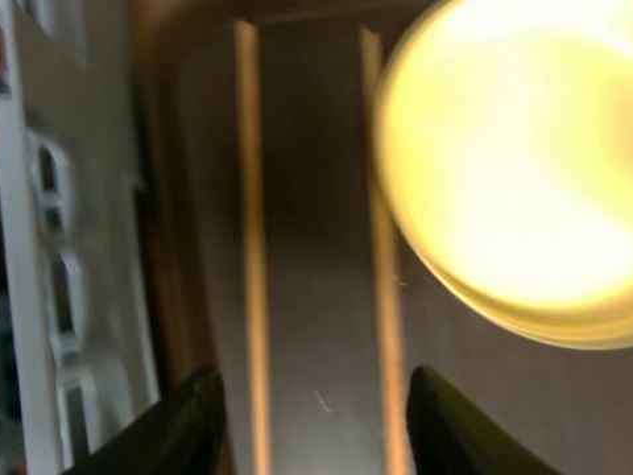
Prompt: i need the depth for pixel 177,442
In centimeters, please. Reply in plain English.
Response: Pixel 177,442 sits 7.2 centimeters from the camera.

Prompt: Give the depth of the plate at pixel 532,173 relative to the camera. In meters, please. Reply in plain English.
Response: The z-distance from the camera to the plate at pixel 532,173 is 0.228 meters.

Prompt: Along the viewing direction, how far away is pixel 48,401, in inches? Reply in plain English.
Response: Pixel 48,401 has a depth from the camera of 4.3 inches.

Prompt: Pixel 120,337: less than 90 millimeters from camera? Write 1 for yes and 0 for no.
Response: 0

